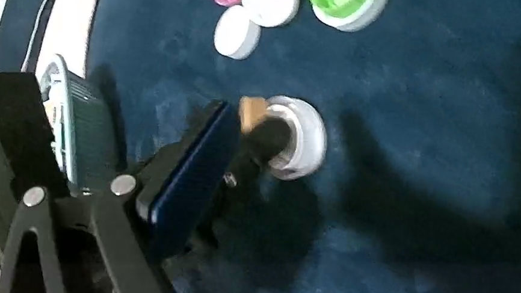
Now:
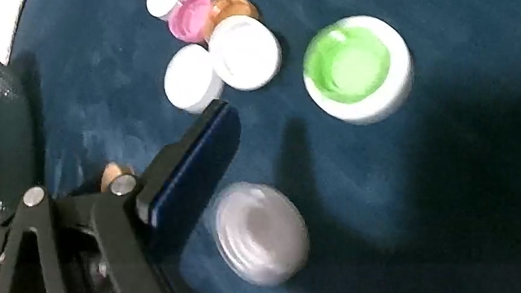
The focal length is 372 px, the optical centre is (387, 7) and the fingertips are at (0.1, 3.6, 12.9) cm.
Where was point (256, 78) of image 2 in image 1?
[281, 16]
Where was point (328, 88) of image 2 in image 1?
[328, 6]
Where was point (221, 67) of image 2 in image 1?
[254, 15]
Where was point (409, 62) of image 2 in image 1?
out of view
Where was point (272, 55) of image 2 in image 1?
out of view
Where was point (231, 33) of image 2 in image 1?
out of view
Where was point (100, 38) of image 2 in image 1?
[163, 29]
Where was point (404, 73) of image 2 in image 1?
out of view
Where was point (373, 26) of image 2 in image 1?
out of view
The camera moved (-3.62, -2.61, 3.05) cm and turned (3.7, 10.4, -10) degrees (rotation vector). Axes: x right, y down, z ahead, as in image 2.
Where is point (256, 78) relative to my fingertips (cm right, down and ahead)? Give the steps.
Match in image 1: (281, 16)
Lens distortion: small
With the camera's turn undone = (281, 16) rotated by (-3.7, -10.4, 10) degrees = (201, 15)
Disparity in y = 15 - 78 = -63 px
Pixels from centre = 15 - 7 = 8 px
Depth = (focal length × move down - pixels from centre × move ahead) / disparity = (372 × (-2.61) - 8 × 3.05) / (-63) = (-970.92 - 24.4) / (-63) = -995.32 / (-63) = 15.8 cm
Right of the camera ≈ -5.9 cm
Down from the camera ≈ 3.2 cm
Offset = (right, down, depth) - fingertips = (-5.9, 3.2, 15.8) - (0.1, 3.6, 12.9) = (-6.0, -0.4, 2.9) cm
Between the fingers? no
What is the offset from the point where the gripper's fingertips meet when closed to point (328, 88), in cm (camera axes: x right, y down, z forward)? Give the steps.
Match in image 1: (328, 6)
Lens distortion: small
With the camera's turn undone = (328, 6) rotated by (-3.7, -10.4, 10) degrees = (255, 14)
Disparity in y = 14 - 88 = -74 px
Pixels from centre = 14 - 7 = 7 px
Depth = (focal length × move down - pixels from centre × move ahead) / disparity = (372 × (-2.61) - 7 × 3.05) / (-74) = (-970.92 - 21.35) / (-74) = -992.27 / (-74) = 13.4 cm
Right of the camera = (x - centre x) × depth / focal length = (328 - 387) × 13.4 / 372 = -2.1 cm
Down from the camera = (y - centre y) × depth / focal length = (88 - 7) × 13.4 / 372 = 2.9 cm
Offset = (right, down, depth) - fingertips = (-2.1, 2.9, 13.4) - (0.1, 3.6, 12.9) = (-2.2, -0.7, 0.5) cm
Between the fingers? maybe
